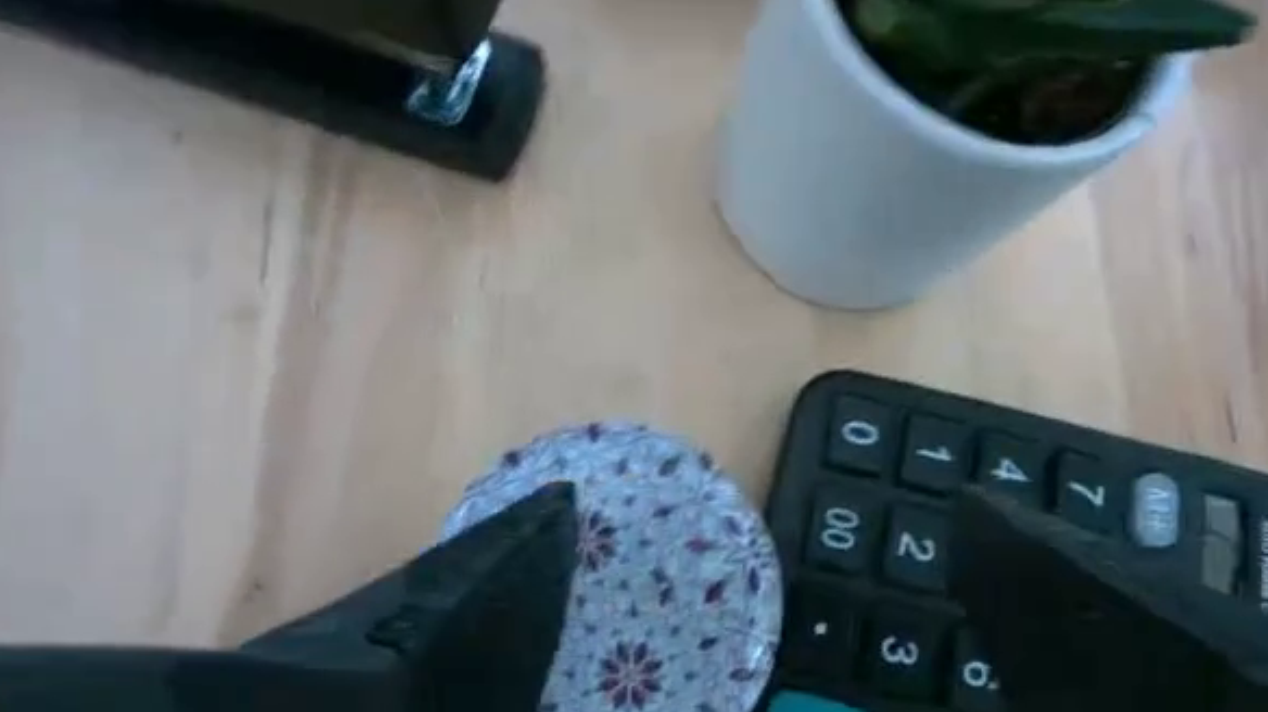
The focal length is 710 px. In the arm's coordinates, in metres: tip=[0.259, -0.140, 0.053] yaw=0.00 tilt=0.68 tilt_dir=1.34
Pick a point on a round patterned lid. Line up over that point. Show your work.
Round patterned lid: at (617, 589)
Going straight down, the gripper lands at: (707, 529)
Gap right in the image ~ -0.017 m
Gap up in the image ~ -0.011 m
Image right, in the arm's axes = (cos(yaw), sin(yaw)) = (cos(0.00), sin(0.00)) = (1.000, 0.000)
Image up, in the arm's axes = (-sin(yaw), cos(yaw)) = (0.000, 1.000)
Move = gap right * image right + gap up * image up = -0.017 * (1.000, 0.000) + (-0.011) * (0.000, 1.000) = (-0.017, -0.011) m
Goal = tip + move = (0.259, -0.140) + (-0.017, -0.011) = (0.242, -0.151) m
Length of the move = sqrt((-0.017)**2 + (-0.011)**2) = 0.02025 m
Lined up already (within 0.02 m)? 0.02025 >= 0.02, so no
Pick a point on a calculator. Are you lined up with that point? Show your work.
Calculator: at (915, 550)
Going straight down, the gripper lands at: (707, 529)
Gap right in the image ~ 0.047 m
Gap up in the image ~ -0.002 m
Image right, in the arm's axes = (cos(yaw), sin(yaw)) = (cos(0.00), sin(0.00)) = (1.000, 0.000)
Image up, in the arm's axes = (-sin(yaw), cos(yaw)) = (0.000, 1.000)
Move = gap right * image right + gap up * image up = 0.047 * (1.000, 0.000) + (-0.002) * (0.000, 1.000) = (0.047, -0.002) m
Goal = tip + move = (0.259, -0.140) + (0.047, -0.002) = (0.306, -0.142) m
Length of the move = sqrt(0.047**2 + (-0.002)**2) = 0.047 m
Lined up (within 0.02 m)? 0.047 >= 0.02, so no
